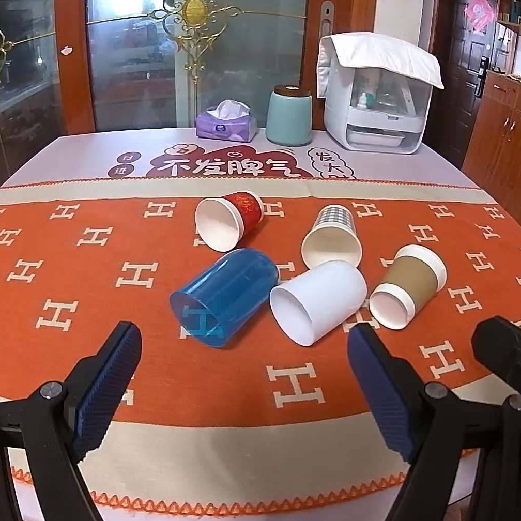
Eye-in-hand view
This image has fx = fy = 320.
- width of the tissue box @ (225, 124) less than 10cm? Answer yes or no.
- no
- Moving the brown cup @ (407, 291) toward the blue cup @ (225, 304): is that a move to the left or to the right in this view?
- left
- For a robot that picked up the brown cup @ (407, 291), which way would it carry it to reach the white cup @ (318, 307), left or right in the frame?
- left
- Which way, left or right, should the brown cup @ (407, 291) be dragged across the image to reach the tissue box @ (225, 124)?
- left
